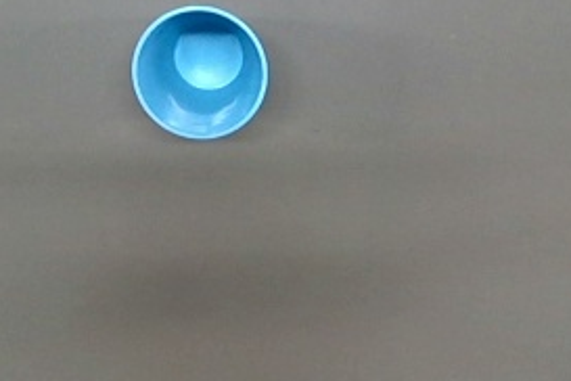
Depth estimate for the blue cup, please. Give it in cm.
The image puts the blue cup at a depth of 56.1 centimeters.
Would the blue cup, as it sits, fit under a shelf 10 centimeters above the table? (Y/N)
Y
